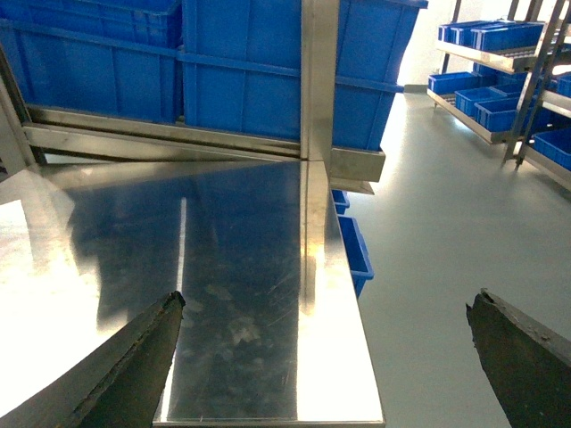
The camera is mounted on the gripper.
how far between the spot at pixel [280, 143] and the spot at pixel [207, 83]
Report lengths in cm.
19.9
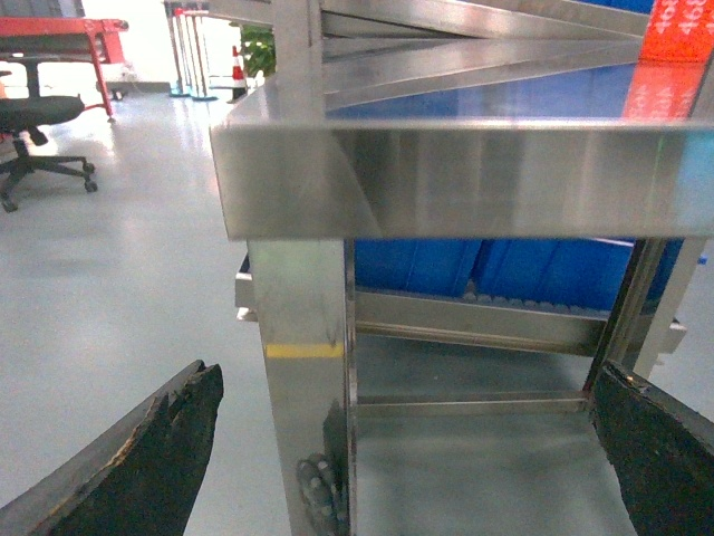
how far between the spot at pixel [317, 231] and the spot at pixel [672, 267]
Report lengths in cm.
79.4
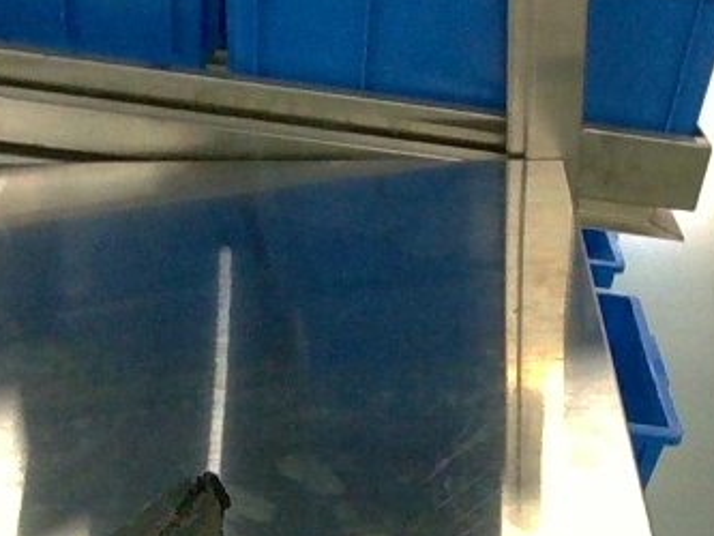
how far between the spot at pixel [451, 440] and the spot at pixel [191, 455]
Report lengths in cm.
12.9
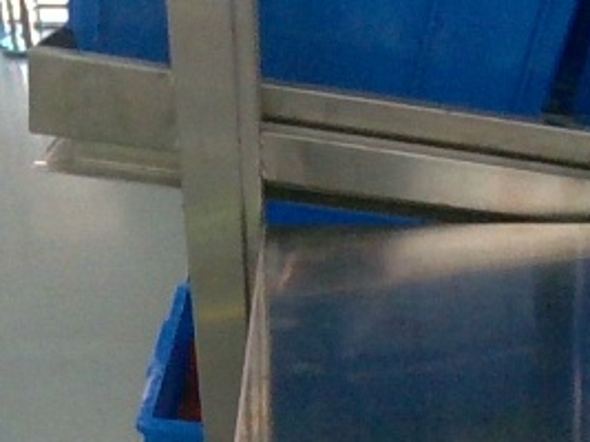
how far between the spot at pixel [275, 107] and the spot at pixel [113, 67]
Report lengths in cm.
13.4
